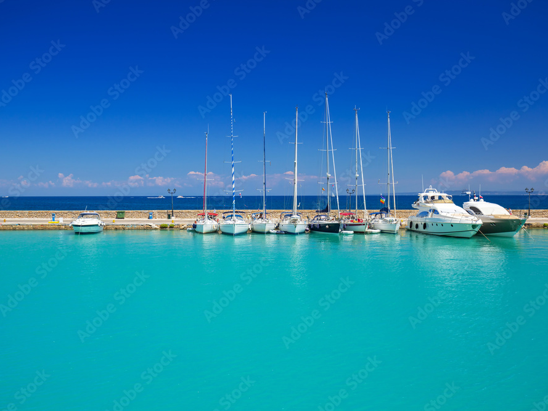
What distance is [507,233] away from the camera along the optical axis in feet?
125

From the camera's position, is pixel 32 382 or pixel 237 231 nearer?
pixel 32 382

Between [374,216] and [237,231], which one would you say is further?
[374,216]

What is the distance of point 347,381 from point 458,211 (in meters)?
36.9

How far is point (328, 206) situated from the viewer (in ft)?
150

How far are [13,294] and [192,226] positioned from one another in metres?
29.1

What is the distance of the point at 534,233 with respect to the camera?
42.7 meters

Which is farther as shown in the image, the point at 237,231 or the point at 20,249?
the point at 237,231

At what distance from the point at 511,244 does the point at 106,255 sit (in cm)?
3796

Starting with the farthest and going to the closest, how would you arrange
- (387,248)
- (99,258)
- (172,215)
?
(172,215) → (387,248) → (99,258)

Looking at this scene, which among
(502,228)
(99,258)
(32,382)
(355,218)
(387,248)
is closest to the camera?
(32,382)

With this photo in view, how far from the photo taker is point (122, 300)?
16659 mm

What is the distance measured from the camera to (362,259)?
1073 inches

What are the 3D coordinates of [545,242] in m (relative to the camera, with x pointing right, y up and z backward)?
(28.10, -3.84, -35.59)

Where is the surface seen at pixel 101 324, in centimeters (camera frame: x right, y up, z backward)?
(-701, -483, -1369)

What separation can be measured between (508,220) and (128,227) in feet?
149

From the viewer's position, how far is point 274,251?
100.0 ft

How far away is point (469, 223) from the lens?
123 feet

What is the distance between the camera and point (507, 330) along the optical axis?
529 inches

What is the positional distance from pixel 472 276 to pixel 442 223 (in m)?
19.8

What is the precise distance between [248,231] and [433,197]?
78.7ft

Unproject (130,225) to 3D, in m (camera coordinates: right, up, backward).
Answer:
(-19.19, -2.66, -45.29)

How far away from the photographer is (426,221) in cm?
4230
